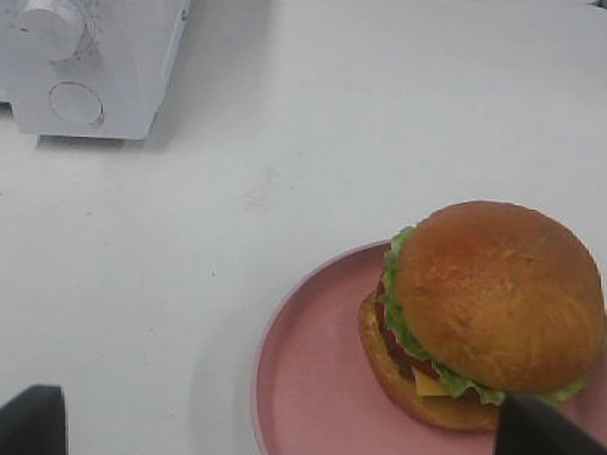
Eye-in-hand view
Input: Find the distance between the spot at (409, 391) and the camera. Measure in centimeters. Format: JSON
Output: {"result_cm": 36.2}
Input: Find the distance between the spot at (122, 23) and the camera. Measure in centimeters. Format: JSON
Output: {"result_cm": 46.0}
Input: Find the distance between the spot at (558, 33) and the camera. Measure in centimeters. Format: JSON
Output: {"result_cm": 65.5}
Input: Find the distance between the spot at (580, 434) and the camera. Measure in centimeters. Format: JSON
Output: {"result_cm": 10.7}
